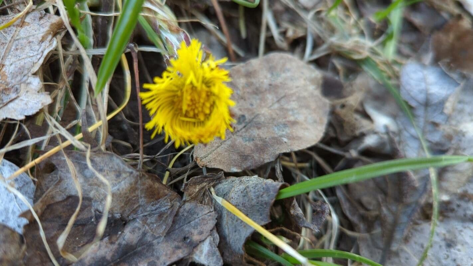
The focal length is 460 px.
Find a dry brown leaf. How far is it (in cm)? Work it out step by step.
Location: (118, 177)
Edges: (39, 178), (178, 197)
Size in pixels = sqrt((178 - 39)**2 + (197 - 178)**2) = 140 px
Actual size ~ 3.4 cm
Distance = focal length * actual size / size in pixels = 460 * 3.4 / 140 = 11.2 cm
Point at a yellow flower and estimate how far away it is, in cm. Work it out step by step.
Location: (189, 98)
Edges: (178, 146), (200, 43)
Size in pixels = sqrt((200 - 178)**2 + (146 - 43)**2) = 105 px
Actual size ~ 2.5 cm
Distance = focal length * actual size / size in pixels = 460 * 2.5 / 105 = 11.0 cm
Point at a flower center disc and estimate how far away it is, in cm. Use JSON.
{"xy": [197, 104], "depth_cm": 11.2}
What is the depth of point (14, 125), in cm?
12.2
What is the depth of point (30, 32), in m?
0.121
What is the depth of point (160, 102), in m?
0.112
